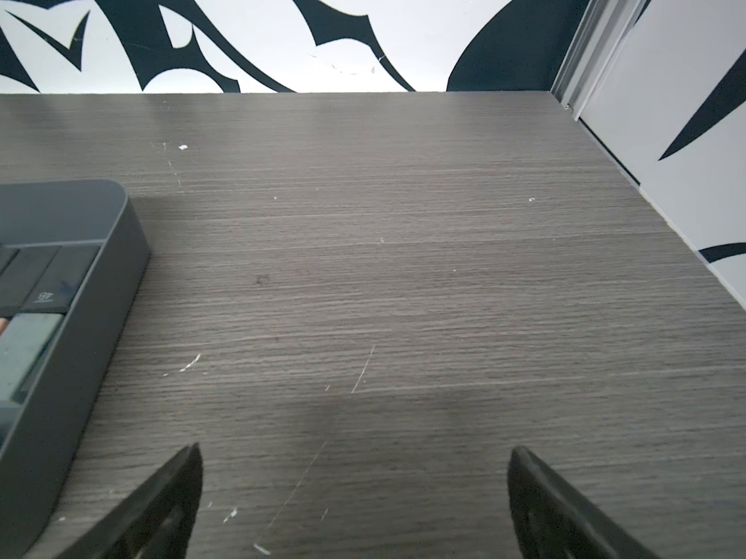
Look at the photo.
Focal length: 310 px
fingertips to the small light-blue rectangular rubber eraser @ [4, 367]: 189 mm
